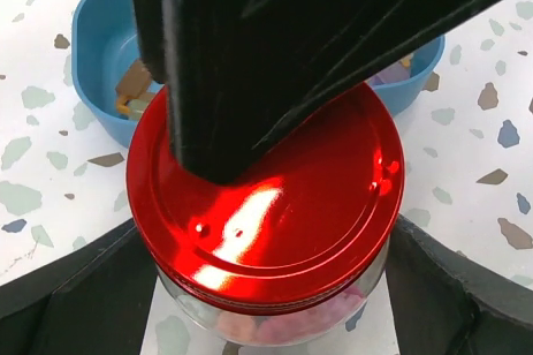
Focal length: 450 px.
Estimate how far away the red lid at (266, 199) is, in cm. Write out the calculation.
Actual size: about 5.8 cm
Endpoints: (131, 205), (401, 194)
Size in pixels = sqrt((401 - 131)^2 + (205 - 194)^2) = 270 px
Distance from the camera = focal length * actual size / size in pixels = 450 * 5.8 / 270 = 9.7 cm
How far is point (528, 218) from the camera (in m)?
0.24
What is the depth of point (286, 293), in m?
0.09
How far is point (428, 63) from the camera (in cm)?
23.9
